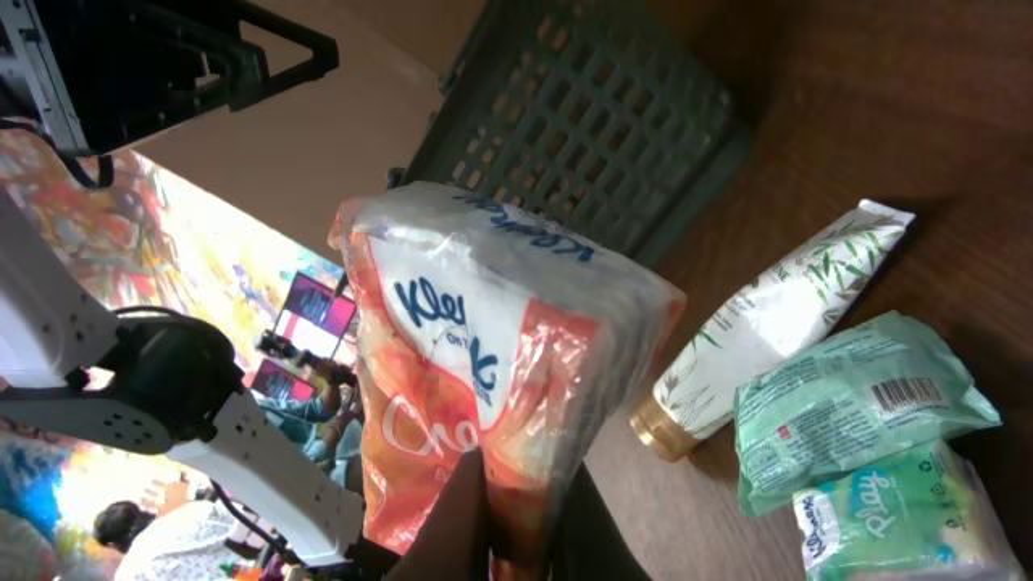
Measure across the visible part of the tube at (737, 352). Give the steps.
Real size: about 20.9 cm
Opposite edges: (640, 438), (896, 212)
Size in the image = sqrt((896 - 640)^2 + (438 - 212)^2) = 341 px
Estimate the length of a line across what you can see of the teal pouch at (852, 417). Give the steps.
Real size: about 6.1 cm
Opposite edges: (824, 341), (870, 462)
Size in the image = sqrt((870 - 824)^2 + (462 - 341)^2) = 129 px
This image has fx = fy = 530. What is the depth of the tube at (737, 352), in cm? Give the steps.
Distance = focal length * real size / size in the image = 530 * 20.9 / 341 = 32.5 cm
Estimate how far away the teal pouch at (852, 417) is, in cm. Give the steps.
Distance = focal length * real size / size in the image = 530 * 6.1 / 129 = 25.1 cm
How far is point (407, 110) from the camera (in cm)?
87.9
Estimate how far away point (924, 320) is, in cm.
27.7
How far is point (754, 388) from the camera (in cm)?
28.8
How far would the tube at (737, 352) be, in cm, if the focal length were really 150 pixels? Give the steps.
Distance = focal length * real size / size in the image = 150 * 20.9 / 341 = 9.2 cm
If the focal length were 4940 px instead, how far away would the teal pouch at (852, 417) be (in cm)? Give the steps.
Distance = focal length * real size / size in the image = 4940 * 6.1 / 129 = 233.6 cm
